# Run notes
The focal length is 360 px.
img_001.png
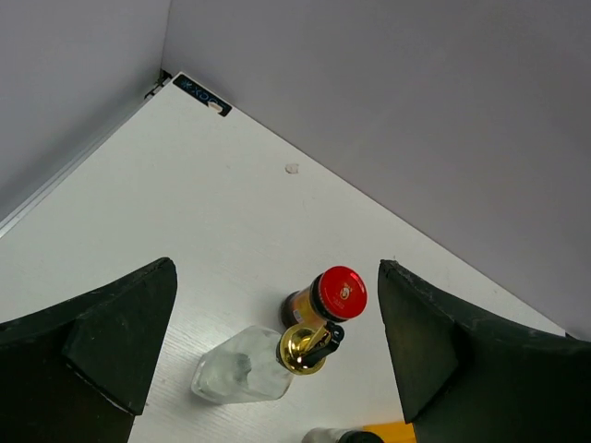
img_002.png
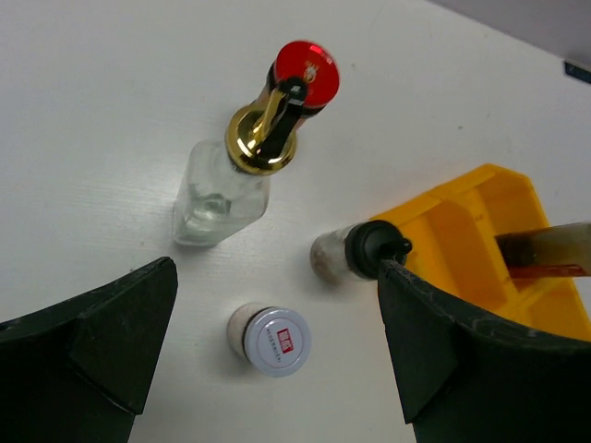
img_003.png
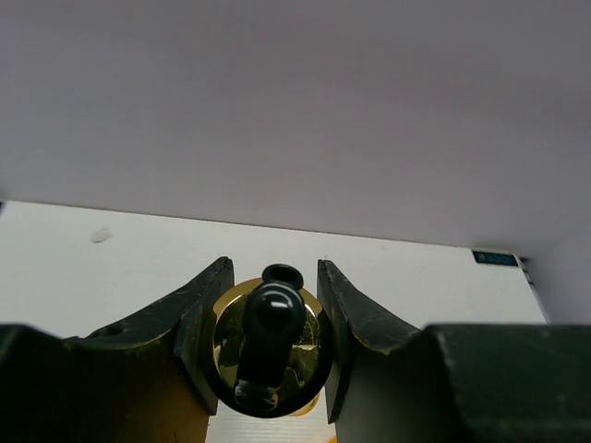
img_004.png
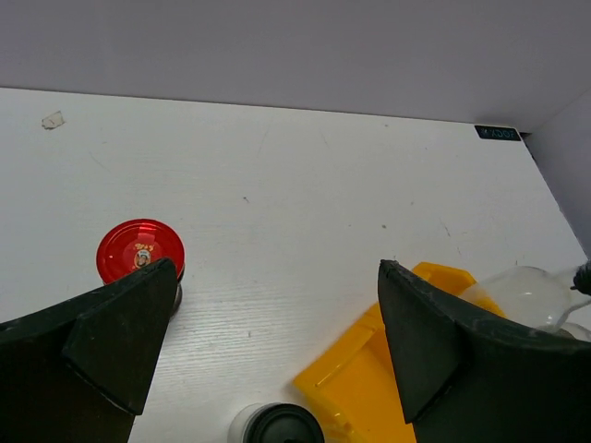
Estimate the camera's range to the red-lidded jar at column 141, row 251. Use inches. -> 11.2 inches
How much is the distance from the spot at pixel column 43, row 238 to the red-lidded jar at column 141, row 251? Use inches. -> 7.5 inches
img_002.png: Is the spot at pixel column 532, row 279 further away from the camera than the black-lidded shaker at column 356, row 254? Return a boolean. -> True
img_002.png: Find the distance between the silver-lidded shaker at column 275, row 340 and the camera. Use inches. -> 12.8 inches
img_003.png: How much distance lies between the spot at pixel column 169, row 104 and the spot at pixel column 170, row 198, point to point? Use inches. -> 7.2 inches
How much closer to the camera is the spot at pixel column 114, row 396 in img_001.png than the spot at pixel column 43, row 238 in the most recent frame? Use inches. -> 11.7 inches
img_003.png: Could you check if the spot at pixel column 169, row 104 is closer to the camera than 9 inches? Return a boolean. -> False
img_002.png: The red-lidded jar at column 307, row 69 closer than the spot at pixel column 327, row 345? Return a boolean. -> True
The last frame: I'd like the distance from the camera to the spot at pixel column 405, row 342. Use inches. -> 4.4 inches
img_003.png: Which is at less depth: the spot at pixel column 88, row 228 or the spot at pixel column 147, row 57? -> The spot at pixel column 147, row 57
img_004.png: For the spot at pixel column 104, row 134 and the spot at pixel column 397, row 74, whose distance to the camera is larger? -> The spot at pixel column 397, row 74
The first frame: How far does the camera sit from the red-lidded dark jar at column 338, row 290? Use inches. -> 17.3 inches
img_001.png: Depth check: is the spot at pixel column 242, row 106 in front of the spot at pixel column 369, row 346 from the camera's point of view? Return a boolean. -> False
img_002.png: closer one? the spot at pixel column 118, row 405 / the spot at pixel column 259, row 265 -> The spot at pixel column 118, row 405
